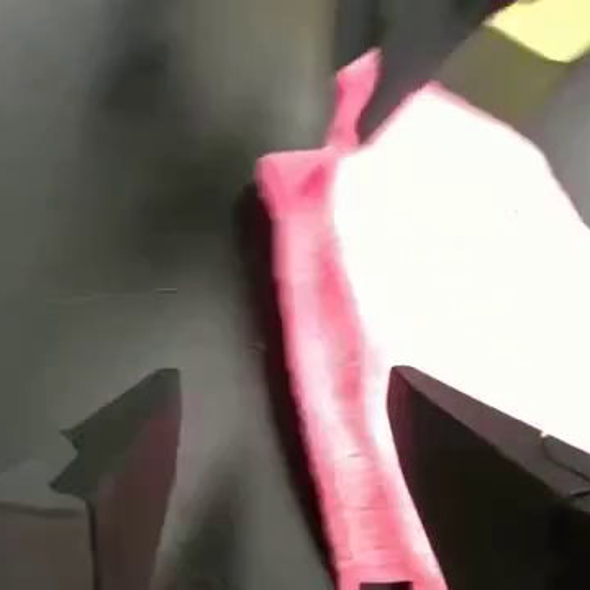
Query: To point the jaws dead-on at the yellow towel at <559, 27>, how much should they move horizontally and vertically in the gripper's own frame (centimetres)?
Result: 17.4 centimetres to the right and 9.4 centimetres up
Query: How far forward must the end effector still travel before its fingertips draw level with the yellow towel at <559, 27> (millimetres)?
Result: around 237 millimetres
